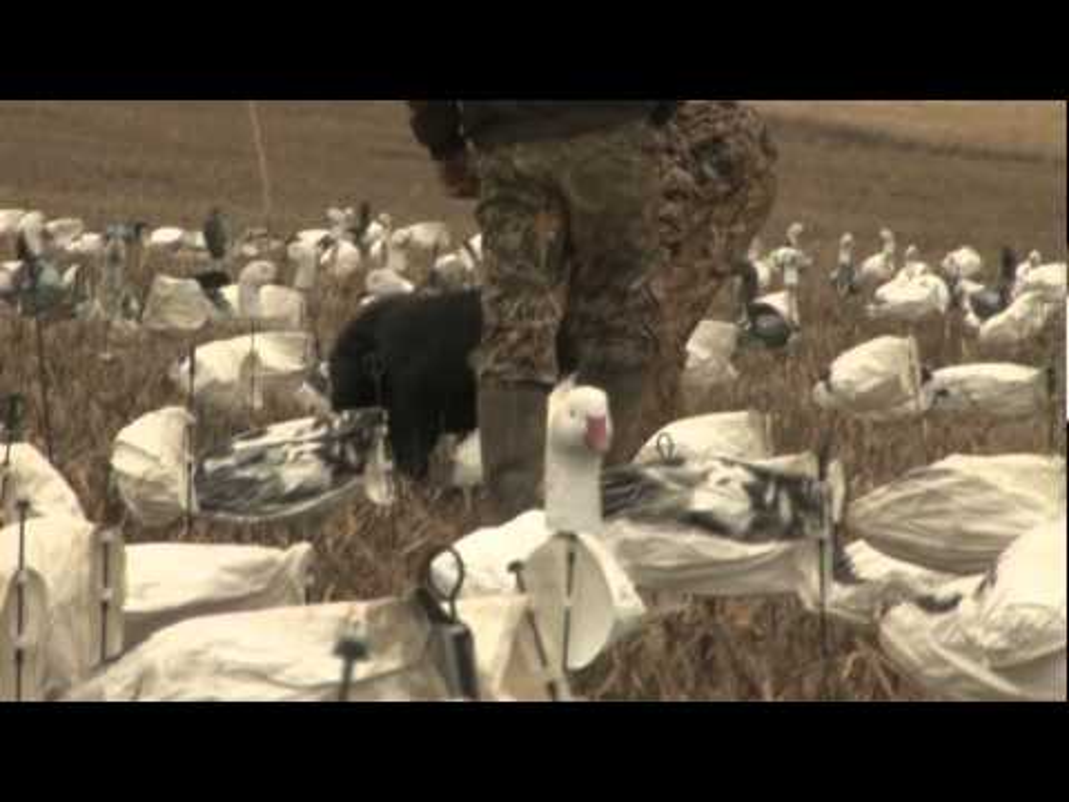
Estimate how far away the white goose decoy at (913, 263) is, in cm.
2328.1
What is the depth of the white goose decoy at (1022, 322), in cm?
1889.1
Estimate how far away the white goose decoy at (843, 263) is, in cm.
2528.9
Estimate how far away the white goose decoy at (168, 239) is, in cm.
2443.7
